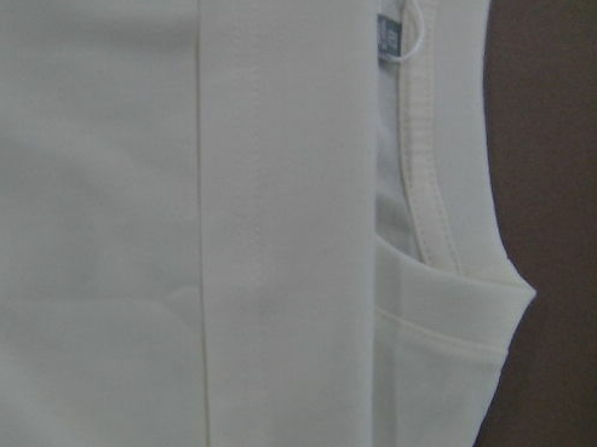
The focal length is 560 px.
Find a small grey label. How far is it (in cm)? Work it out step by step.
Pixel: (390, 29)
Edge pixels: (389, 18), (389, 55)
Apparent span = 55 - 18 = 37 px
Real span ~ 1.2 cm
Depth = focal length * real span / apparent span = 560 * 1.2 / 37 = 18.2 cm
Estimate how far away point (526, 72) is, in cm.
18.8
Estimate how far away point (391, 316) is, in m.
0.180
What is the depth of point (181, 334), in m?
0.182
